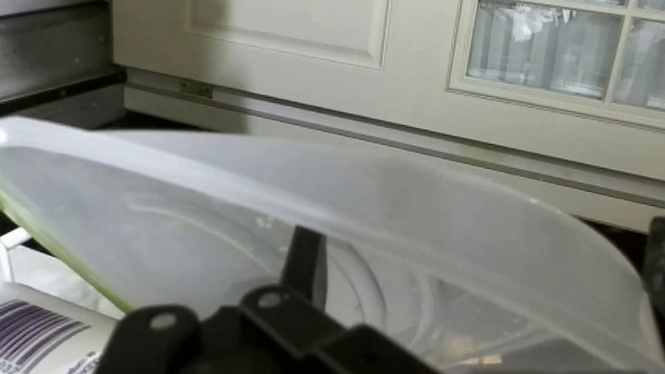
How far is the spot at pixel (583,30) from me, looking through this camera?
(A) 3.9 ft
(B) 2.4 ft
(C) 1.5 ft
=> A
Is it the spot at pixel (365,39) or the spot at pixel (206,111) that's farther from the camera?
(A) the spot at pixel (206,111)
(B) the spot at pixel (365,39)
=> A
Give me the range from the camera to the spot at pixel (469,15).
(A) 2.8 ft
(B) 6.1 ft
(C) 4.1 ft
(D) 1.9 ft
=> C
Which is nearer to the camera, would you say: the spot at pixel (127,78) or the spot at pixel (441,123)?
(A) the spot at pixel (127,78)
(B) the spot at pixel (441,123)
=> B
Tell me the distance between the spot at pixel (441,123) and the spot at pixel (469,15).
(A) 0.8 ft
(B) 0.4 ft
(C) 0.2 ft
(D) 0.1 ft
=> A
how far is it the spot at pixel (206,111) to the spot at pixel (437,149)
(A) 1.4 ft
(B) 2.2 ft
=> B
